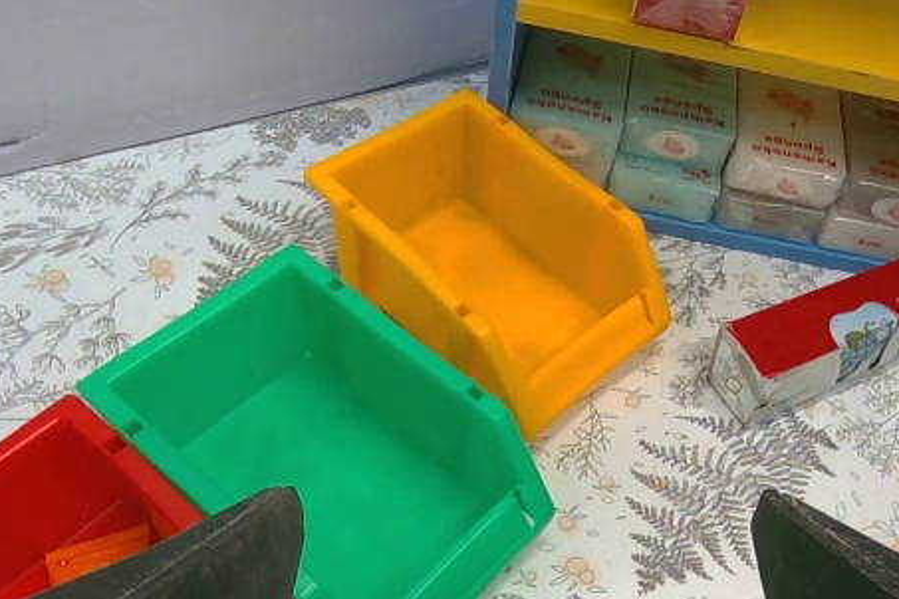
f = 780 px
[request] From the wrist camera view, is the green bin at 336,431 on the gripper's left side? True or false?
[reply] True
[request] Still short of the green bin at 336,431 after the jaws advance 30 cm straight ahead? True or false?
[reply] False
